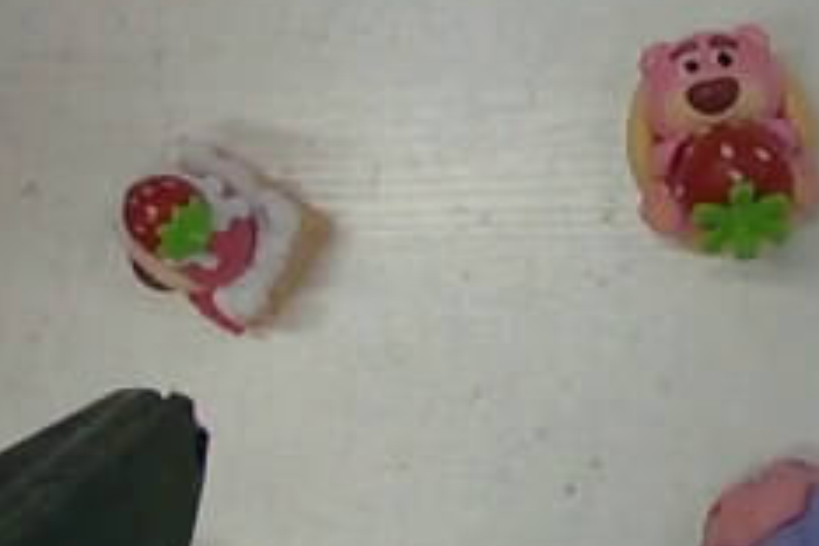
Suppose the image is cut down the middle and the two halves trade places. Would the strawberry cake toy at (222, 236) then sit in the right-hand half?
yes
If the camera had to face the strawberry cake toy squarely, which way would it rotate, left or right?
left
